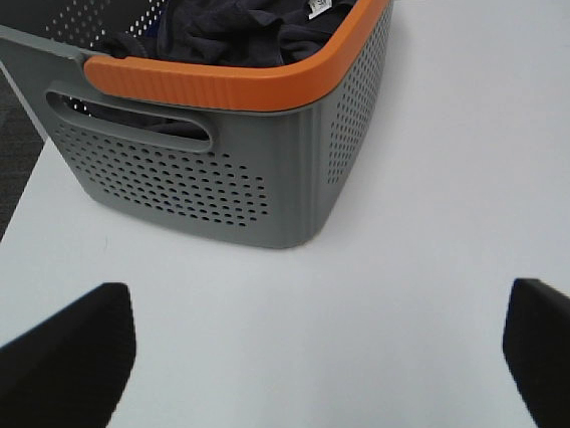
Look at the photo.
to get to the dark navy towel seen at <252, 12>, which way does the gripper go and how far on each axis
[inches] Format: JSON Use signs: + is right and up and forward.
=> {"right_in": -2.3, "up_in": 2.3, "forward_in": 16.3}
